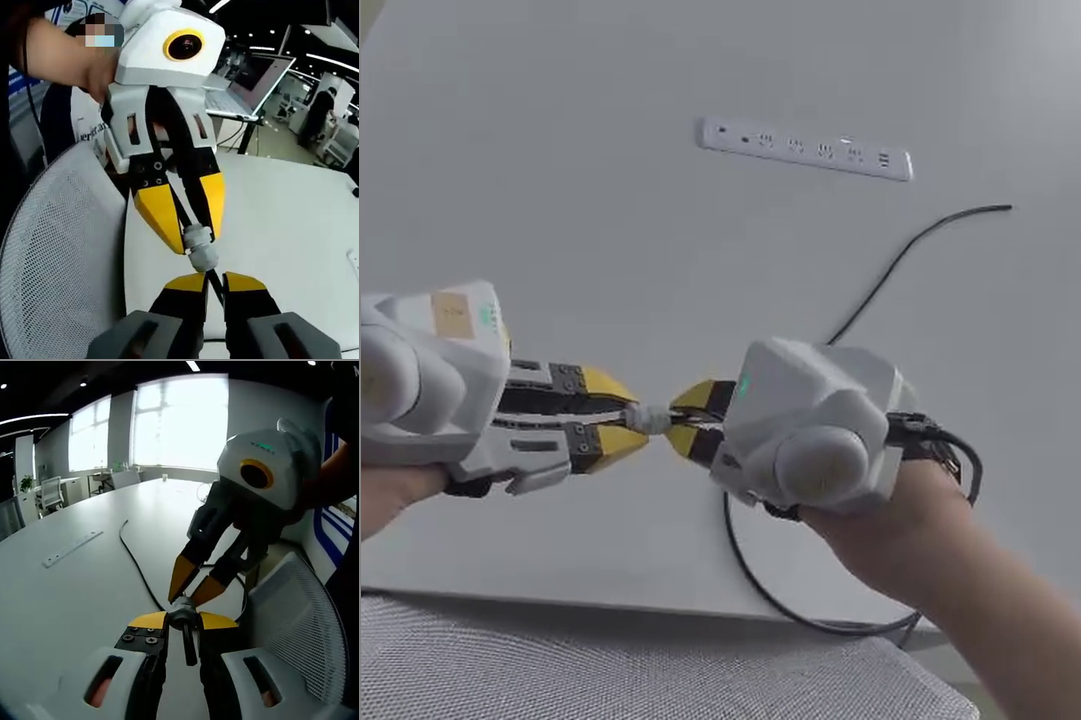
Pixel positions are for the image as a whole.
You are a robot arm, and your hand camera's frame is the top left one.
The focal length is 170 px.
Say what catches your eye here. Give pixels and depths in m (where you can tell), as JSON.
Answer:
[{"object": "black cable", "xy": [218, 290]}, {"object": "gland", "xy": [198, 249], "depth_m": 0.102}, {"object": "open laptop", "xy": [257, 83], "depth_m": 0.468}]

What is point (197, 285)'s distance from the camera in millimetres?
80

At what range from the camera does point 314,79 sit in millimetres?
3416

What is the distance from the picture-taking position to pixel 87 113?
21.35 inches

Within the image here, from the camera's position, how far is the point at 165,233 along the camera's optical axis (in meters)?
0.10

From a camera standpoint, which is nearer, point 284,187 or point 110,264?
point 110,264

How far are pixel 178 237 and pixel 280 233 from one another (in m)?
0.34

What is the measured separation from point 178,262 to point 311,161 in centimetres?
315.1

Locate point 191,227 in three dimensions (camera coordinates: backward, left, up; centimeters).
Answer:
(-10.9, -0.7, -3.1)

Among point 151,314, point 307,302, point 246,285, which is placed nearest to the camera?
point 151,314

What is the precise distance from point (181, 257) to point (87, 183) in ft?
0.68

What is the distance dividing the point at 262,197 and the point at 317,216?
0.662 ft

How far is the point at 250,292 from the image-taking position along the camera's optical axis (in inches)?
2.59

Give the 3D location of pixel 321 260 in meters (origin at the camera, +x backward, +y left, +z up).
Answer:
(-0.269, -0.335, -0.196)

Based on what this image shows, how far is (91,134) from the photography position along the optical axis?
58.6 centimetres

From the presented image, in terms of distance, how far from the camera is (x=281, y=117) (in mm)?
3542

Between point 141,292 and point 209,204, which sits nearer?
point 209,204

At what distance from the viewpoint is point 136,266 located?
255 mm
